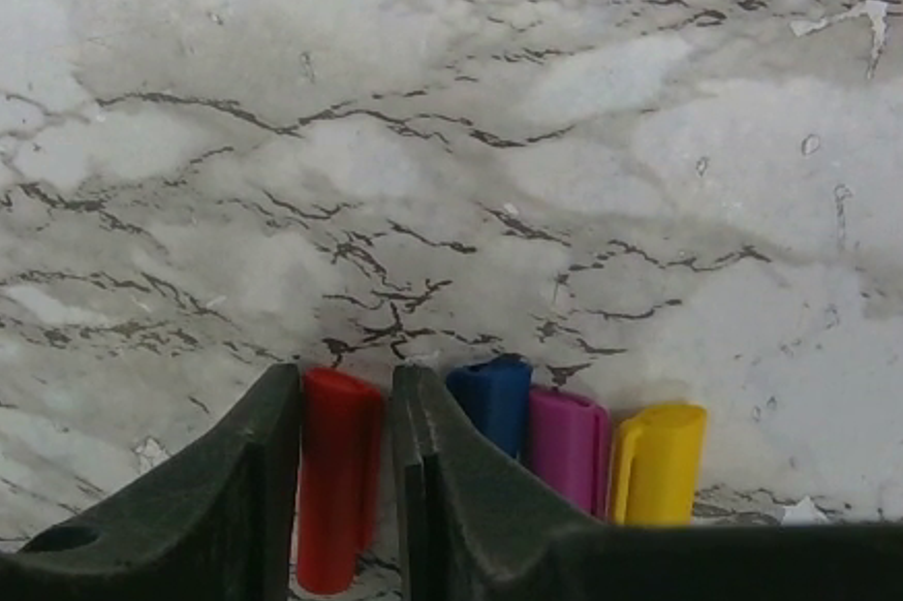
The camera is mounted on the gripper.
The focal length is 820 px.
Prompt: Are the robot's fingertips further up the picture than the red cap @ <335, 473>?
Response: yes

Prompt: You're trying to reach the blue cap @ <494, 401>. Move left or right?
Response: right

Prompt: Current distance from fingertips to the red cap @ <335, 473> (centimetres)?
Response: approx. 1.7 cm

